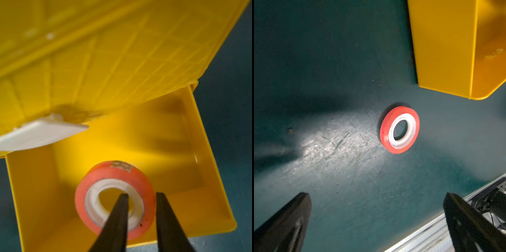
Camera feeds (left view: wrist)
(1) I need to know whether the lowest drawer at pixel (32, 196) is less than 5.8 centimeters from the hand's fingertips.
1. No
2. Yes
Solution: 1
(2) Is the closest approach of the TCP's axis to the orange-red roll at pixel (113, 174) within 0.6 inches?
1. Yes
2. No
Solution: 2
